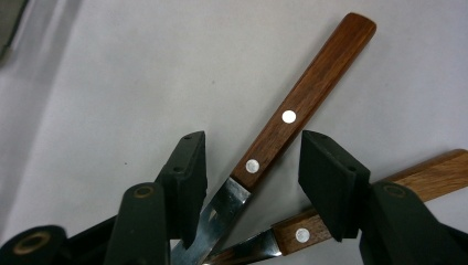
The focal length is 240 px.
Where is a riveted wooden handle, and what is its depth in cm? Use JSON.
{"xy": [353, 33], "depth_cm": 11.0}
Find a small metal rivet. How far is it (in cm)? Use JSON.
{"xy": [252, 166], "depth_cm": 10.4}
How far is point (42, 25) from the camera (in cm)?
11.9
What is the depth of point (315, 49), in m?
0.121
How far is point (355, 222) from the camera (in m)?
0.071
